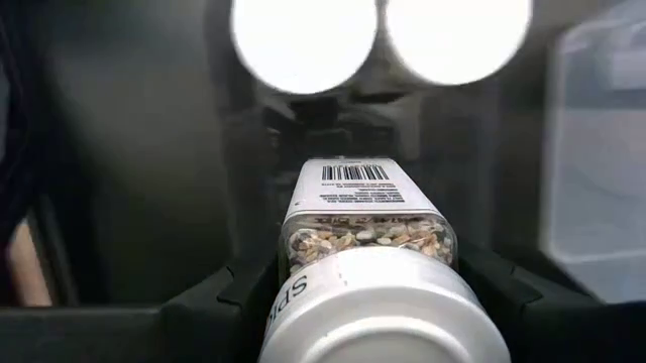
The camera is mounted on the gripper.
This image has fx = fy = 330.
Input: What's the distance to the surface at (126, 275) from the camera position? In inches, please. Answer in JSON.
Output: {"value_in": 9.9}
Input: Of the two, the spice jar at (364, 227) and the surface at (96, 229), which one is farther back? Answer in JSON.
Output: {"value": "surface at (96, 229)"}
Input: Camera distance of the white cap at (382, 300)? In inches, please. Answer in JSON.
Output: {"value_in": 2.3}
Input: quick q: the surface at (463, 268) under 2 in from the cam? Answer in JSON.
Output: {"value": false}
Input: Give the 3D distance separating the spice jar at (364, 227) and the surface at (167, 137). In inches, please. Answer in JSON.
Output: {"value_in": 7.7}
